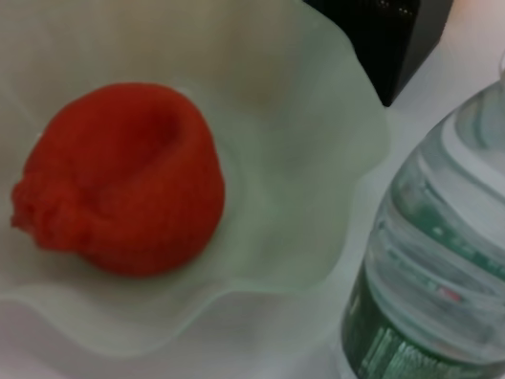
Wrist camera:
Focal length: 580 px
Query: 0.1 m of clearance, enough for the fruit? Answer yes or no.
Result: Yes
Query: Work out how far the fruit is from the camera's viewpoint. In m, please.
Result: Approx. 0.241 m
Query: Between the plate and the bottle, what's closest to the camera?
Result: The bottle
